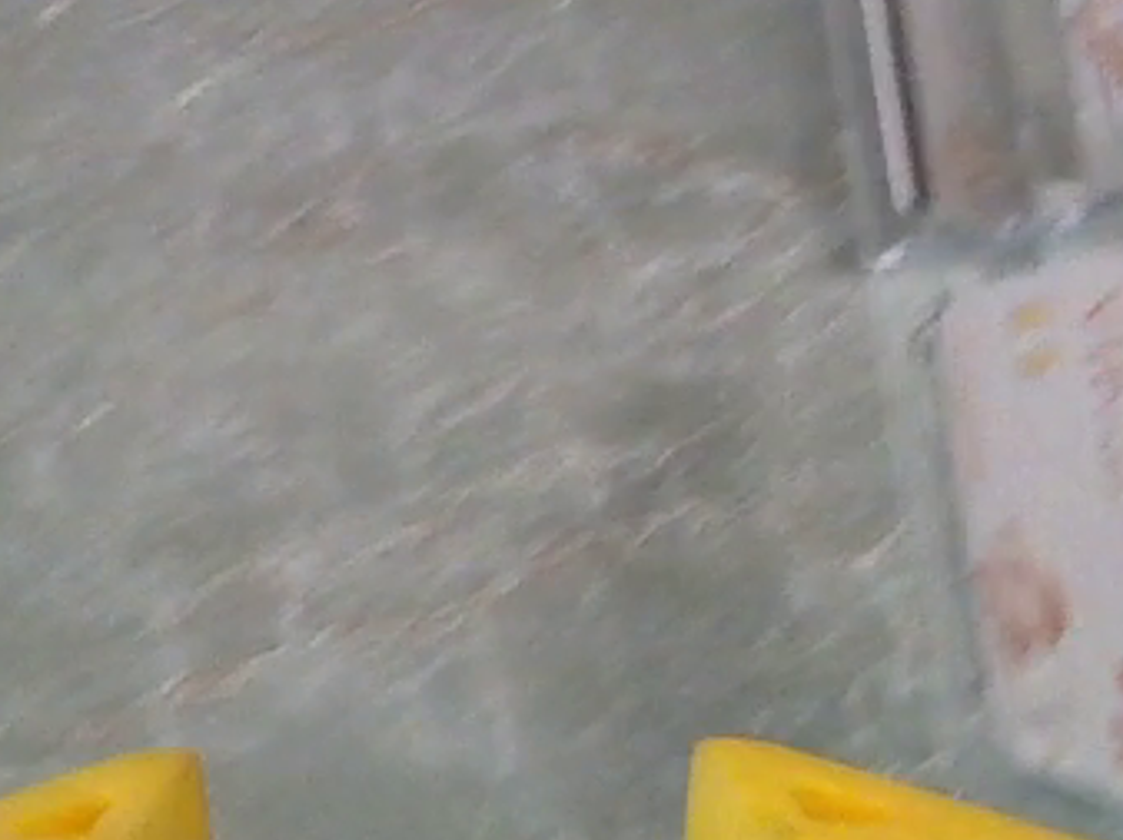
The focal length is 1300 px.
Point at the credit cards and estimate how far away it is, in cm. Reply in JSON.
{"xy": [1088, 522], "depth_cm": 20.6}
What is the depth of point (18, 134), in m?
0.285
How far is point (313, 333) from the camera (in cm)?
26.9
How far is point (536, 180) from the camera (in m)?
0.263
